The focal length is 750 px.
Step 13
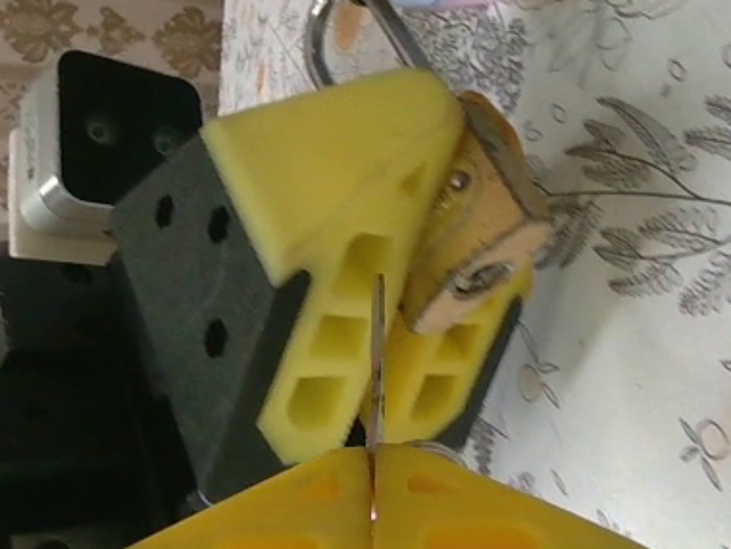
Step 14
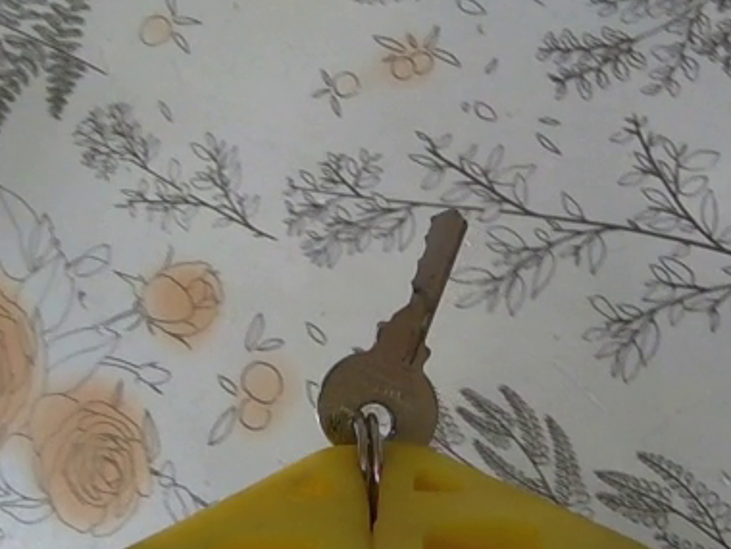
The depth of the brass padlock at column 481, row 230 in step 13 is 11.1 cm.
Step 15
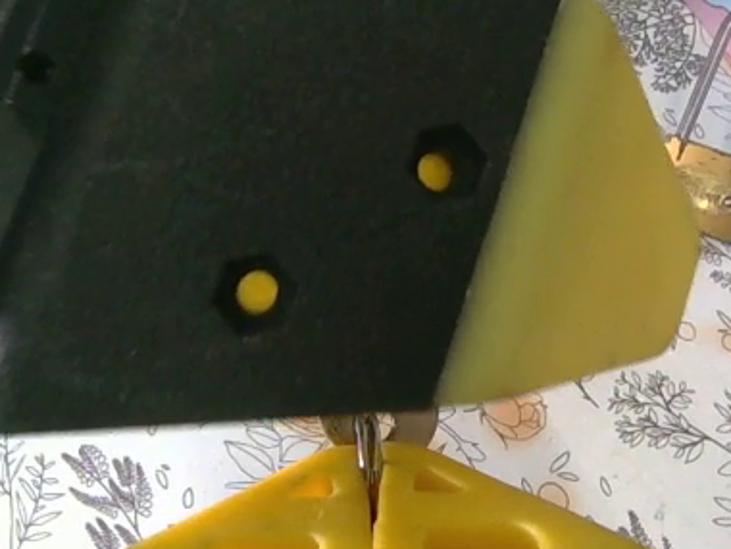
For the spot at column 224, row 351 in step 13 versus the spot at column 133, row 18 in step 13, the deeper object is the spot at column 133, row 18 in step 13.
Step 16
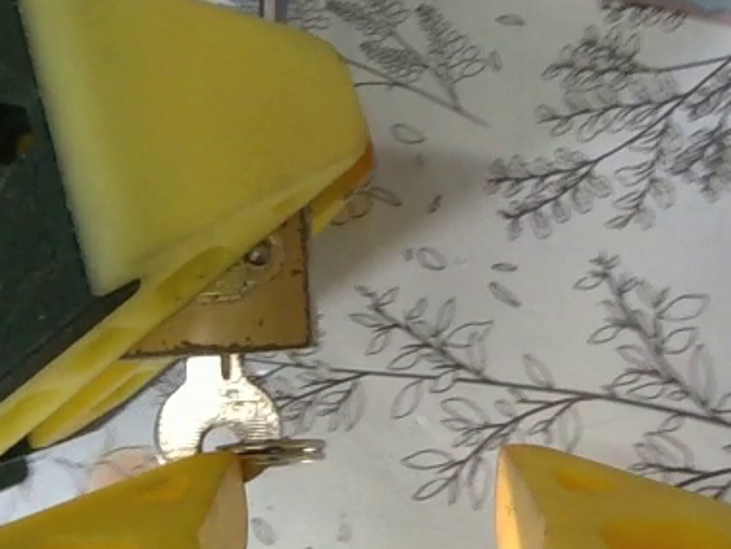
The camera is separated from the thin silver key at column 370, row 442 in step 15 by 9.0 cm.
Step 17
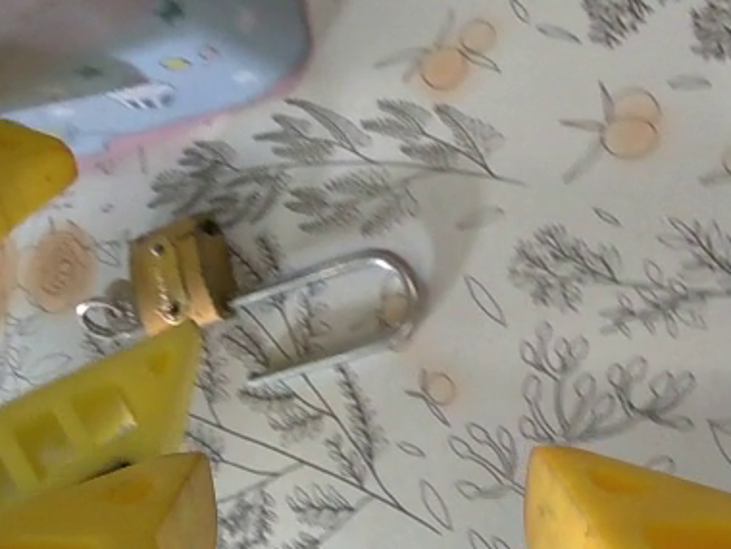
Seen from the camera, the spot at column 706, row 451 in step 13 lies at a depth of 11.8 cm.
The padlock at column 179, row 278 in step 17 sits 19.9 cm from the camera.
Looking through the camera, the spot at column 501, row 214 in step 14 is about 14.5 cm away.
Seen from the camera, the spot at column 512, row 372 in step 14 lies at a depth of 14.0 cm.
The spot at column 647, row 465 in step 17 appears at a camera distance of 15.5 cm.
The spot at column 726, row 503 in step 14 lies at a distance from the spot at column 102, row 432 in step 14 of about 12.1 cm.
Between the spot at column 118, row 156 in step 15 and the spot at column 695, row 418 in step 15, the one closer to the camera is the spot at column 118, row 156 in step 15.
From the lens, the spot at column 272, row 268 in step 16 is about 9.2 cm away.
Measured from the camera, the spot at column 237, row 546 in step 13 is 7.4 cm away.
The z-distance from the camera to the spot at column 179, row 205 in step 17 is 21.7 cm.
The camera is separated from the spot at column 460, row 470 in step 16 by 12.3 cm.
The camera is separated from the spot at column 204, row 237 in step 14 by 16.3 cm.
